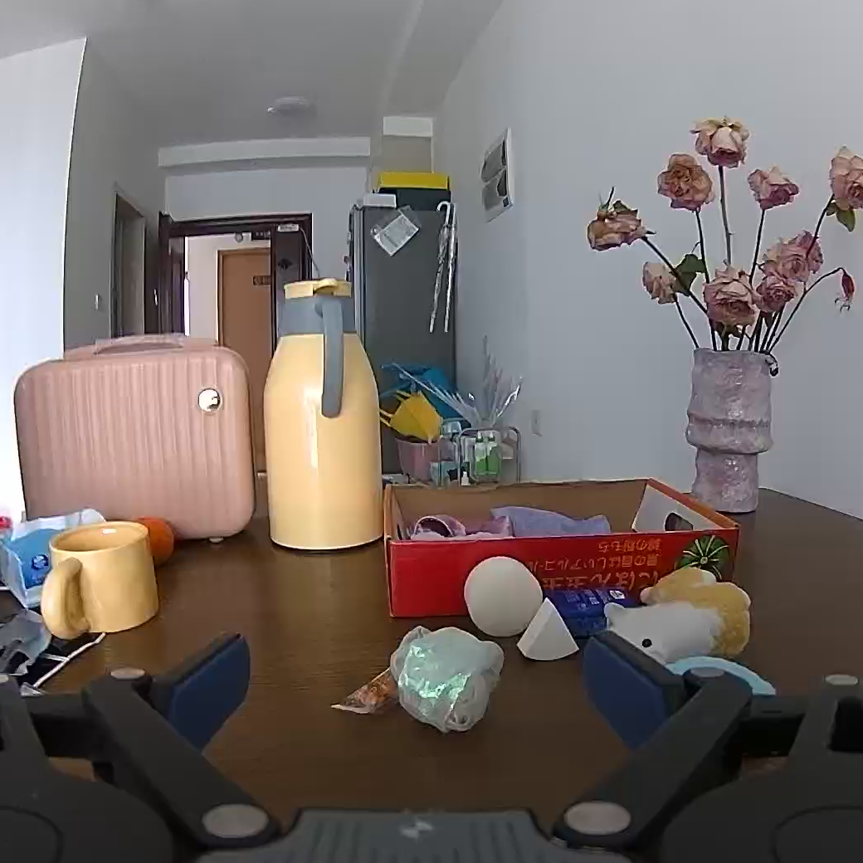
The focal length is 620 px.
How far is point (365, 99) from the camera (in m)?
3.503
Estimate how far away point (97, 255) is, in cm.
293.9
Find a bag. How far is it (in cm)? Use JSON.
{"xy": [130, 428], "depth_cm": 67.8}
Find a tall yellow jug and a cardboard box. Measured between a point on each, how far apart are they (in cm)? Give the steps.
Tall yellow jug: pixel (324, 436), depth: about 68.8 cm
Cardboard box: pixel (646, 506), depth: about 73.6 cm
Difference across the image: about 39.7 cm
Depth difference = 73.6 - 68.8 = 4.8 cm
Straight-line distance = sqrt(difference across the image^2 + depth difference^2) = sqrt(39.7^2 + 4.8^2) = 40.0 cm
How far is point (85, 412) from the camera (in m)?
0.659
